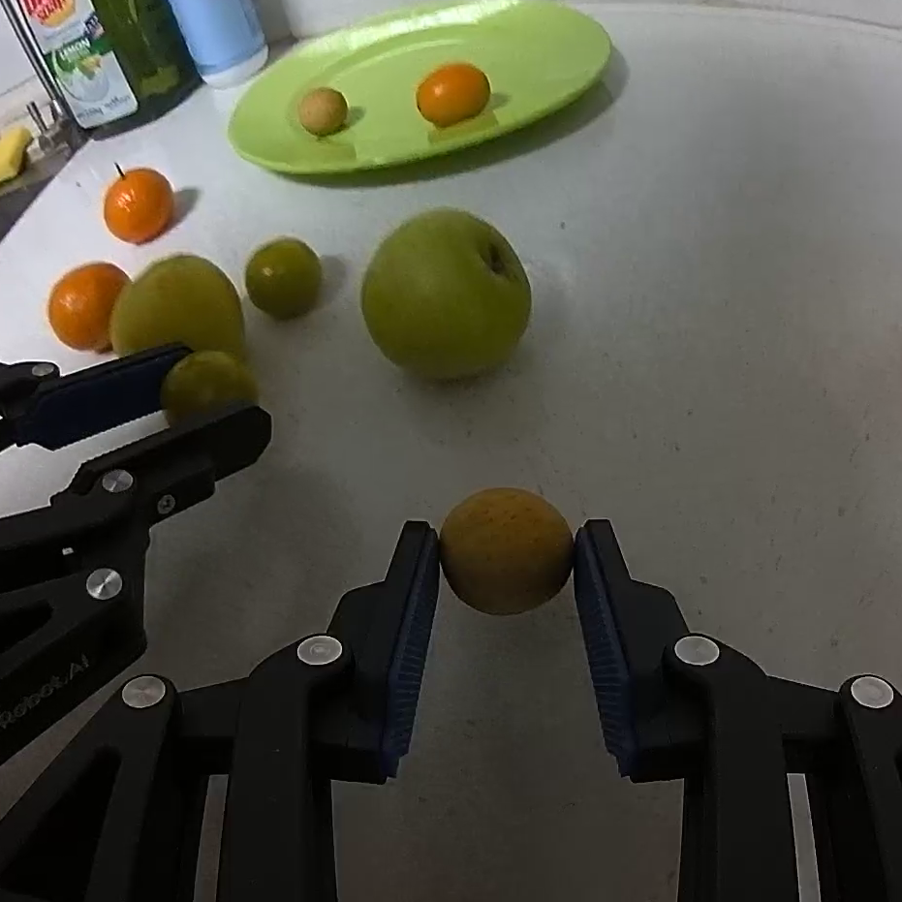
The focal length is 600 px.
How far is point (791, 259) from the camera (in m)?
0.201
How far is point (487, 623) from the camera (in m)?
0.140
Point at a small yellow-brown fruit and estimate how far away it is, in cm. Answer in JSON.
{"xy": [507, 548], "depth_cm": 11.1}
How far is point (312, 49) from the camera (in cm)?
34.9
